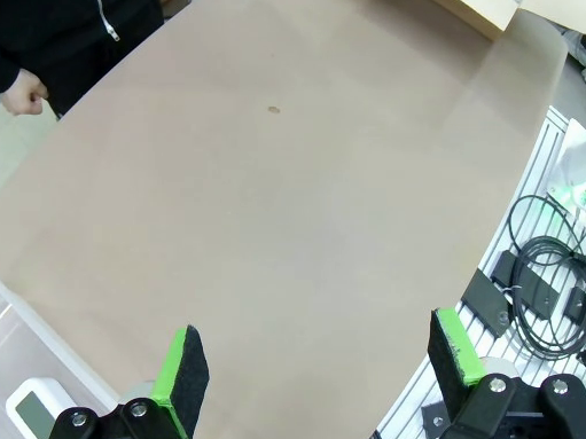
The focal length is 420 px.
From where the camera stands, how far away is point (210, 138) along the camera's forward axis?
0.545 meters

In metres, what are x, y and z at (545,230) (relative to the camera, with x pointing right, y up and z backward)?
(0.503, -0.025, -0.723)

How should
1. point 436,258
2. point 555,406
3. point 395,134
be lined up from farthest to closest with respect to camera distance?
point 395,134, point 436,258, point 555,406

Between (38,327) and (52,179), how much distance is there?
228mm

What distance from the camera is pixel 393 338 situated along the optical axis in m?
0.494

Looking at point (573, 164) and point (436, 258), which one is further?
point (573, 164)

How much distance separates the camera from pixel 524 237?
0.712m

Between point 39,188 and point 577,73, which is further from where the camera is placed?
point 577,73

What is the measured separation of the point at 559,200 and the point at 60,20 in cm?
97.9

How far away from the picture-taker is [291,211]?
527 millimetres

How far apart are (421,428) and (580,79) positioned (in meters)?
2.246

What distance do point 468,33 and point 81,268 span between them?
0.731m

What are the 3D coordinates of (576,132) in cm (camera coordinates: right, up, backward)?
(65.3, 19.8, -78.6)

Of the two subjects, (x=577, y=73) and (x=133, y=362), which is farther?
(x=577, y=73)

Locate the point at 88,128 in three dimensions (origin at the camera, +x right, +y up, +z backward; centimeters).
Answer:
(-29.0, 12.7, -53.1)

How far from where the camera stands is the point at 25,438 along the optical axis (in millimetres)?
364

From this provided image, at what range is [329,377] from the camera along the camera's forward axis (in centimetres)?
47.3

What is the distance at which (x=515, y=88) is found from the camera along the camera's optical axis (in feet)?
2.067

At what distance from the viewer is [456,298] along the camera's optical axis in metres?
0.515

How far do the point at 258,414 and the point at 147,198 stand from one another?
0.301 meters

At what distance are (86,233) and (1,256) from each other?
0.448 feet

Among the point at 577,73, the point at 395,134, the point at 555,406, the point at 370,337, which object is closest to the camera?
the point at 555,406

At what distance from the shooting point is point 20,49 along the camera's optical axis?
0.527m
